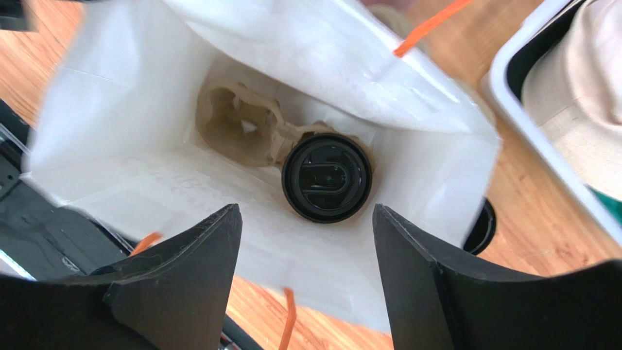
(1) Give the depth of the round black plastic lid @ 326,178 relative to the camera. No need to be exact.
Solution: It's roughly 30 centimeters from the lens.
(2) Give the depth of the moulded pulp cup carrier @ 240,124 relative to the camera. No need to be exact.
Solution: It's roughly 40 centimeters from the lens.
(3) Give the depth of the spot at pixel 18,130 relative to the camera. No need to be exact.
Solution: It's roughly 41 centimeters from the lens.
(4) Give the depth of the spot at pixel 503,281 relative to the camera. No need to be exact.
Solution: It's roughly 5 centimeters from the lens.
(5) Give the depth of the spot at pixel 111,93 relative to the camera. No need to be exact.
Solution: It's roughly 22 centimeters from the lens.
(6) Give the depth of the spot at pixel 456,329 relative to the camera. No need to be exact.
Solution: It's roughly 6 centimeters from the lens.
